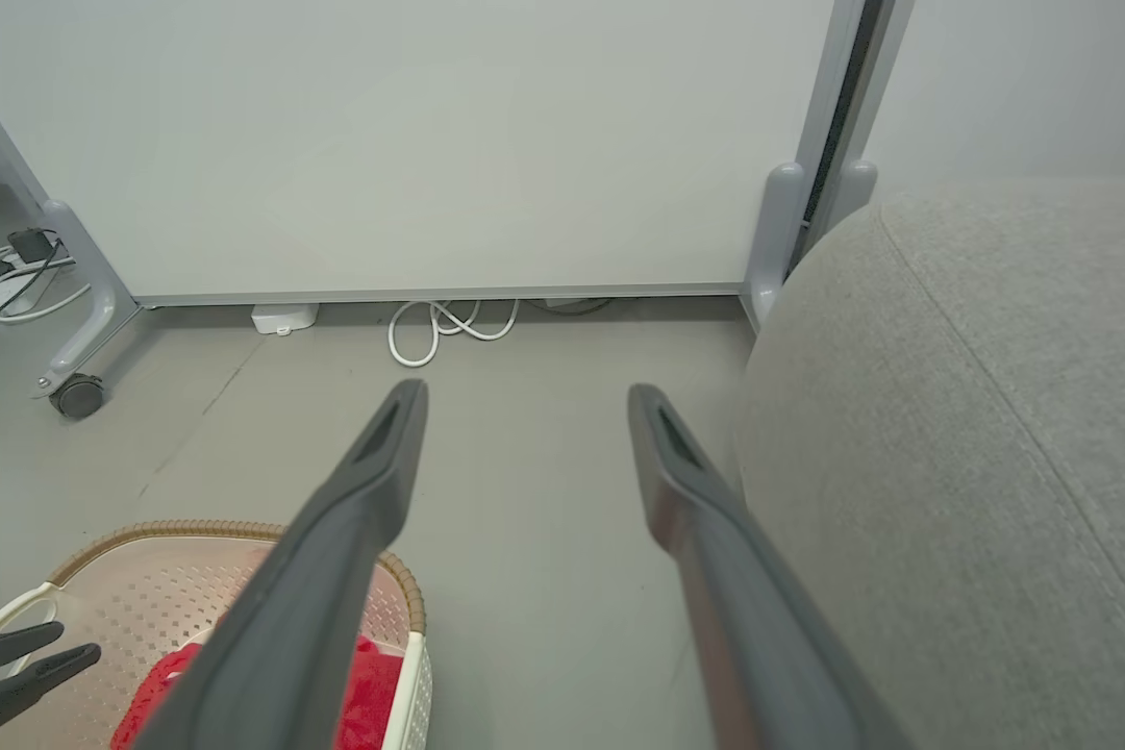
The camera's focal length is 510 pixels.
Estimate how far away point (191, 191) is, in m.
0.65
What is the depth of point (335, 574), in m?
0.07
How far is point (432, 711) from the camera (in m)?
0.42
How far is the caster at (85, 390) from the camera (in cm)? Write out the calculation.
Physical span ≈ 6.7 cm
Opposite edges: (61, 413), (99, 378)
Apparent span = √((99 − 61)² + (413 − 378)²) = 52 px
Depth = focal length × physical span / apparent span = 510 × 6.7 / 52 = 65.7 cm
